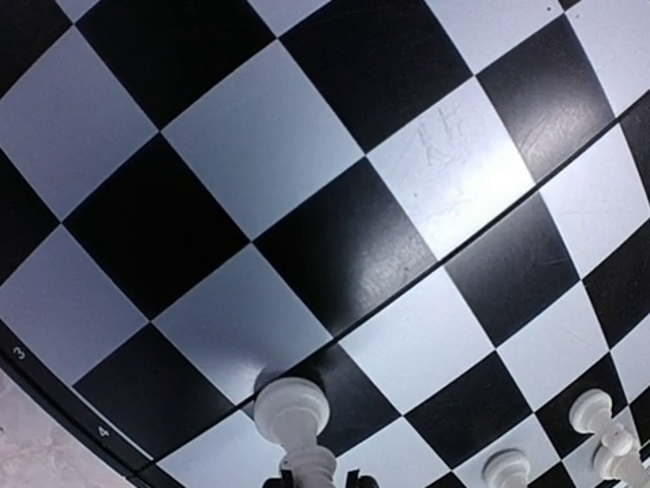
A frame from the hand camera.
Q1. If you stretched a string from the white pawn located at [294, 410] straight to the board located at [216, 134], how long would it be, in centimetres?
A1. 6.7

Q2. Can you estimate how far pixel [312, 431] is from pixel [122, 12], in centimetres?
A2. 10.4

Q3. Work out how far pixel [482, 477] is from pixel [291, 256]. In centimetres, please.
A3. 10.0

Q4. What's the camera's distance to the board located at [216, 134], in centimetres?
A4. 9.9

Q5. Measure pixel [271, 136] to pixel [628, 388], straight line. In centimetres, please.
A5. 14.4

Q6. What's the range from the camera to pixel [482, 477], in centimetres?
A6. 14.1

